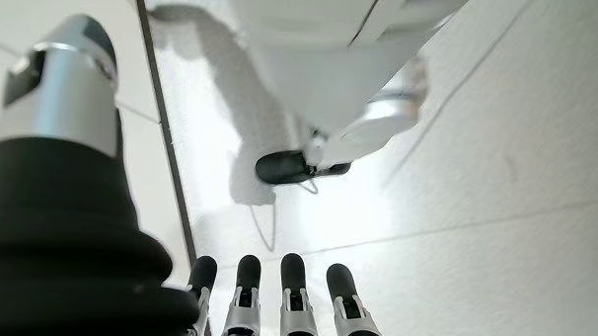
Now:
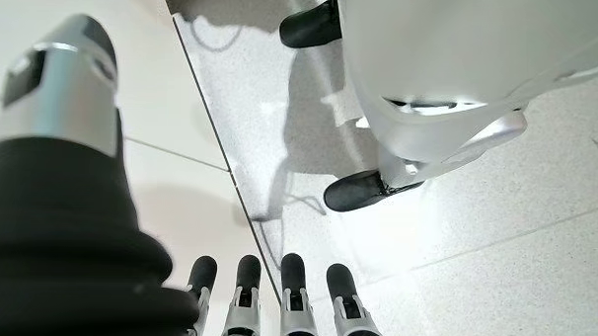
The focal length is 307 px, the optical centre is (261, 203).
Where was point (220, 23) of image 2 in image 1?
out of view
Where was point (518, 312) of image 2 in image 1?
[406, 301]
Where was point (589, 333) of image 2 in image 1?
[464, 330]
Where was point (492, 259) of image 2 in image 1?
[394, 250]
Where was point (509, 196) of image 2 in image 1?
[421, 195]
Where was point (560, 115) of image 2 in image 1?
[482, 128]
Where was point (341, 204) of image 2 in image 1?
[271, 177]
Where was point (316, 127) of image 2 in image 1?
[261, 98]
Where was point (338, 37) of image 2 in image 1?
hidden
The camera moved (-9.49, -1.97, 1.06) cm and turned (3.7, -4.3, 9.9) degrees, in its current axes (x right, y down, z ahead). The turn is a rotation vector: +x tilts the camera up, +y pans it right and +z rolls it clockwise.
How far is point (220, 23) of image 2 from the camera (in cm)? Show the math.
Same point in image 1: out of view, so can't triangulate
Depth by eye: about 65.0 cm
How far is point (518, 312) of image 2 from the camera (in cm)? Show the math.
Same point in image 1: (406, 301)
Lens distortion: too large to triangulate
Depth by eye: about 54.5 cm
